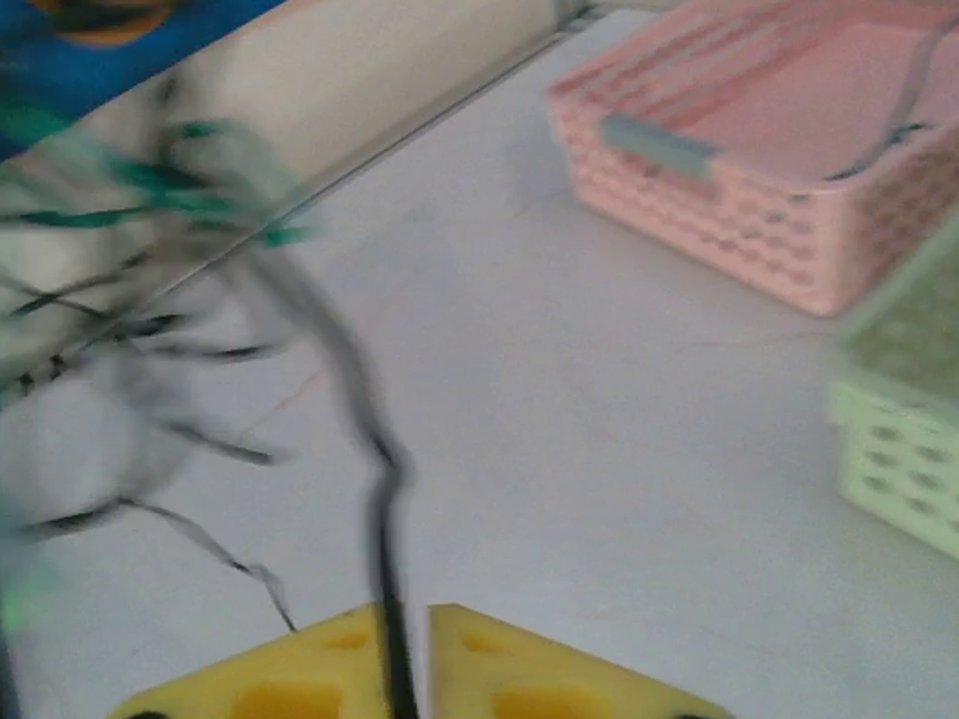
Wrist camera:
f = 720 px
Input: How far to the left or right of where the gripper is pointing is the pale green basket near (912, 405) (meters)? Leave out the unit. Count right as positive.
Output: 0.147
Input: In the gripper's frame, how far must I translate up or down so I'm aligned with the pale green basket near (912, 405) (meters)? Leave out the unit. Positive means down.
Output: 0.028
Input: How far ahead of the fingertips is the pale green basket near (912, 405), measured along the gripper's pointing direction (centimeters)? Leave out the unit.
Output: 11.8
